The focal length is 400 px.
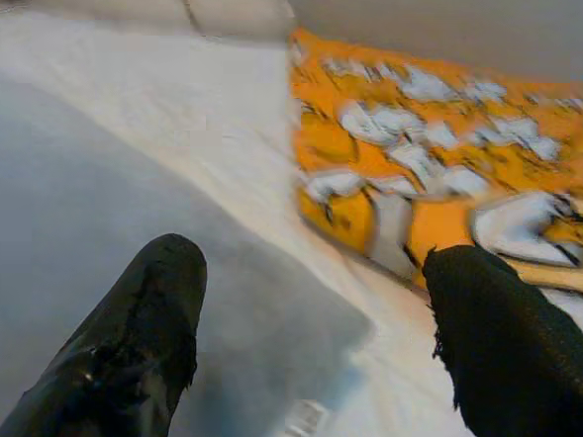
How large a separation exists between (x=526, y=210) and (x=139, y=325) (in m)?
0.393

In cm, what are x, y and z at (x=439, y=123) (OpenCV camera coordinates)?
(25.6, -16.5, 70.3)

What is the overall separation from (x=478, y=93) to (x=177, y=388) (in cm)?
97.9

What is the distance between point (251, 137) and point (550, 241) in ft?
1.291

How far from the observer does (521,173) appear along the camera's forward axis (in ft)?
1.951

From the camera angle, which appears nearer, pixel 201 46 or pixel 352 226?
pixel 352 226

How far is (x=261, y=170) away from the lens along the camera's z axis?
51.3 centimetres

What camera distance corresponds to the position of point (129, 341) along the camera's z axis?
0.062m

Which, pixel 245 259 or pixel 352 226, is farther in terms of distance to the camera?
pixel 352 226

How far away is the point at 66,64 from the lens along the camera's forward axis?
0.725 m

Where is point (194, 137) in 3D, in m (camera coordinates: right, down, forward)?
(-0.136, -0.113, 0.567)

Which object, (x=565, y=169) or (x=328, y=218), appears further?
(x=565, y=169)

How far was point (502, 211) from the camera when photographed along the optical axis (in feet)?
1.219

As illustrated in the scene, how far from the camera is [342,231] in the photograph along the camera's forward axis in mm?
396

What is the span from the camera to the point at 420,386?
292 millimetres

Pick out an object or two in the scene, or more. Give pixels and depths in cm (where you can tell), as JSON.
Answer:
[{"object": "orange blanket", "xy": [414, 216], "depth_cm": 37.3}, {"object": "grey pillow", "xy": [58, 186]}]

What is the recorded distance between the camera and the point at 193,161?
512mm

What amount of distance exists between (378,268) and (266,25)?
0.812 m
